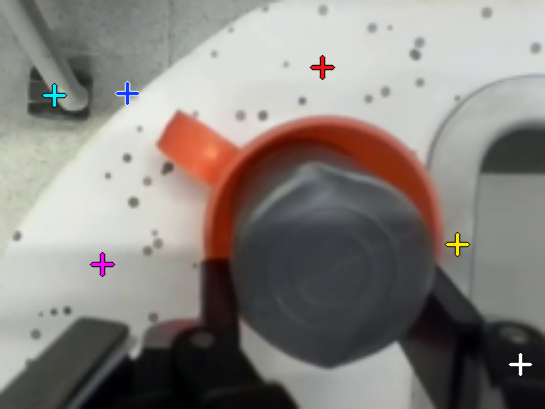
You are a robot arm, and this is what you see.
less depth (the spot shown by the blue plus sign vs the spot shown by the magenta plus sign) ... the spot shown by the magenta plus sign
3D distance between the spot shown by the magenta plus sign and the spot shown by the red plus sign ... 8.8 centimetres
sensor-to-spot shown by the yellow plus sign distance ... 20.6 centimetres
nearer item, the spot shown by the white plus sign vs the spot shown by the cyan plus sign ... the spot shown by the white plus sign
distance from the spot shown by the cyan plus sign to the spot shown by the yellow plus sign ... 51.5 centimetres
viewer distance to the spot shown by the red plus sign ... 20.5 centimetres
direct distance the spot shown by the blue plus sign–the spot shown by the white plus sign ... 66.8 centimetres
